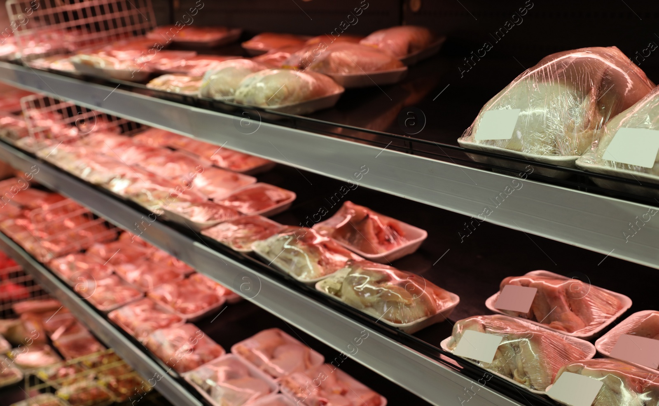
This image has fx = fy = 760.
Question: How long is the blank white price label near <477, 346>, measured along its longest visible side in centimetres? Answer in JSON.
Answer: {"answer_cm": 5.7}

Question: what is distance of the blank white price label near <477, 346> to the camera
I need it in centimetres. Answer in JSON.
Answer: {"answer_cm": 102.9}

